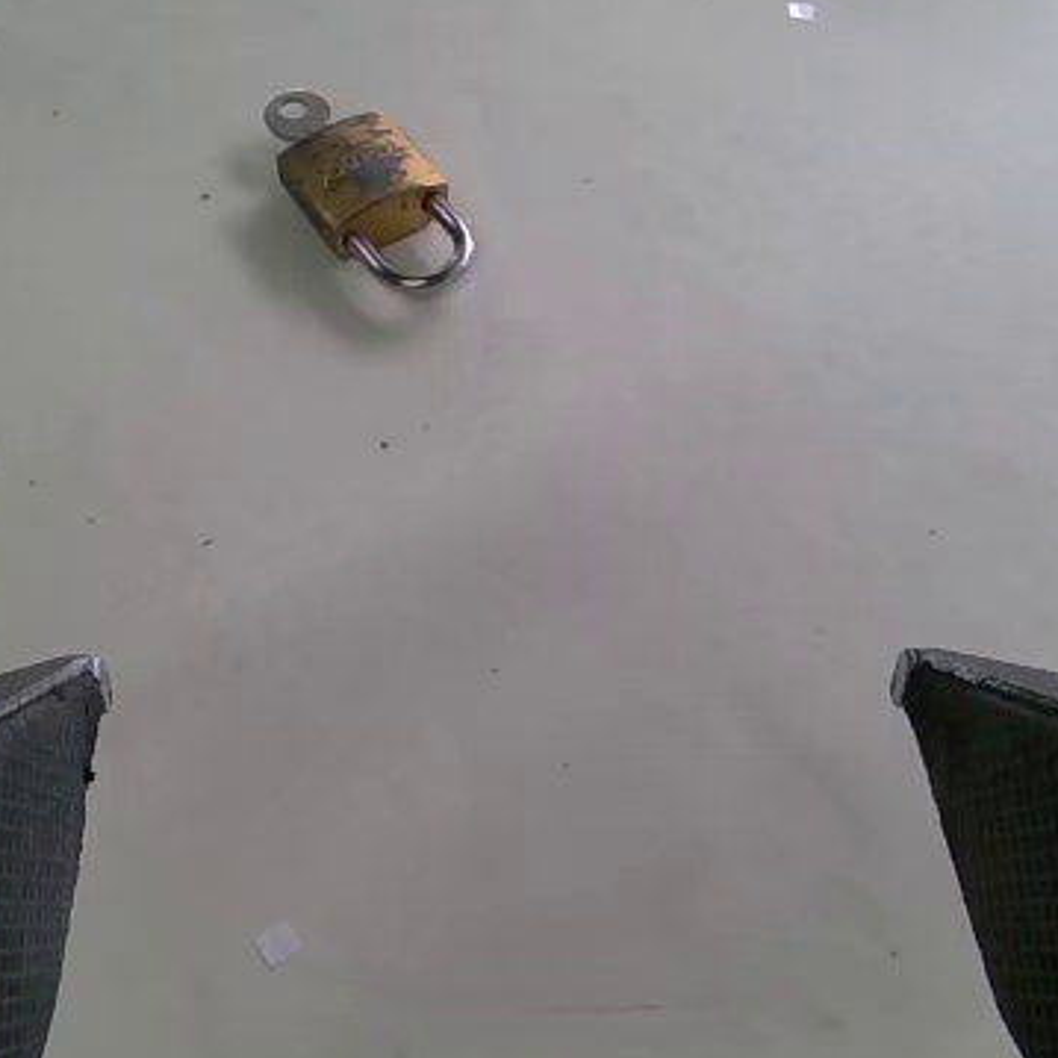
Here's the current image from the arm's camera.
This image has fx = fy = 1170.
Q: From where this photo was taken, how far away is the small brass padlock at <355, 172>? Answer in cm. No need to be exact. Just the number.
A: 21
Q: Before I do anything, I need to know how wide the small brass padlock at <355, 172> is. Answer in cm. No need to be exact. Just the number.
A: 2
